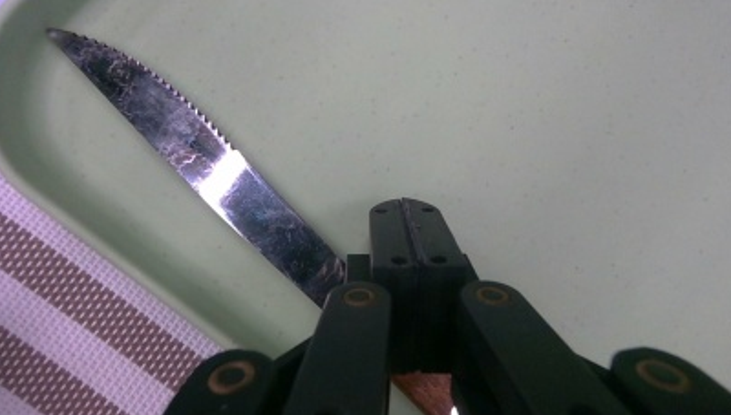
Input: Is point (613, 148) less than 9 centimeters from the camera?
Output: no
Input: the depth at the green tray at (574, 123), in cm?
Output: 12.6 centimeters
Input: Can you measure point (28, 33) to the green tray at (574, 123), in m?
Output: 0.162 meters
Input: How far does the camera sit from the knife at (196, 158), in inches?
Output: 4.6 inches
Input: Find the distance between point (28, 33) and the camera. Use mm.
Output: 108 millimeters
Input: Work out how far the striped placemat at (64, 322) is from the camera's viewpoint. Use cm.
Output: 11.0 centimeters
